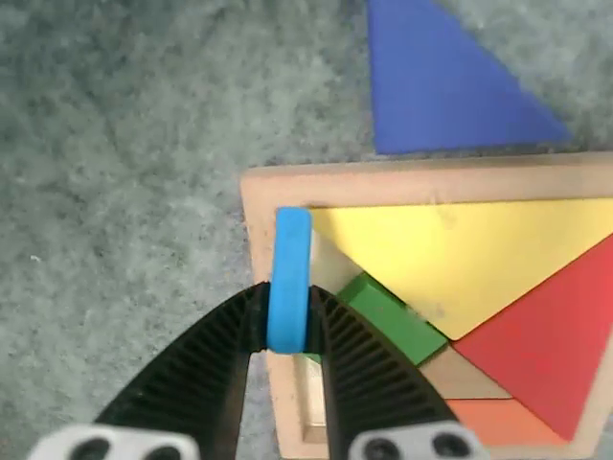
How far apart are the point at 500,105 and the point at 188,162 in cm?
8.4

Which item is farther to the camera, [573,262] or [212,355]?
[573,262]

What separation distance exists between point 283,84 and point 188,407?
0.08 m

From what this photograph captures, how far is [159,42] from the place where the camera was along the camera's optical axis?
0.359ft

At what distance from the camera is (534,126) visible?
106mm

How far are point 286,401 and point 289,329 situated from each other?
0.06 m

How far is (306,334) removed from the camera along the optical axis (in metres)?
0.11

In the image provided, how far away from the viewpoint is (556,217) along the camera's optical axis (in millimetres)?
118

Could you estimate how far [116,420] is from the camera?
7.6 cm

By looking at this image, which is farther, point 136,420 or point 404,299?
point 404,299

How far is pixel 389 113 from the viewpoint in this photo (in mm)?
107

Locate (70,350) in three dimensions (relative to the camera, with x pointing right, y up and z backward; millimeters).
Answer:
(-91, -44, -160)

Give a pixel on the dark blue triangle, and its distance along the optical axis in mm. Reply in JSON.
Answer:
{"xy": [441, 81], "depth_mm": 102}

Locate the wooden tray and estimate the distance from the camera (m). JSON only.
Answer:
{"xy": [403, 171], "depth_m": 0.114}

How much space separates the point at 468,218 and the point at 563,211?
25 mm

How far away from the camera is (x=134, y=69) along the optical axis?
0.11 meters

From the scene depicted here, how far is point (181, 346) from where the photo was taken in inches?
3.74

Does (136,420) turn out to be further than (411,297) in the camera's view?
No

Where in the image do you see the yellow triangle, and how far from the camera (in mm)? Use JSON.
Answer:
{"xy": [459, 259], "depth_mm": 126}

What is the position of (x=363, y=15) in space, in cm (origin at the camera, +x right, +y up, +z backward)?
(1.1, 5.2, -10.5)
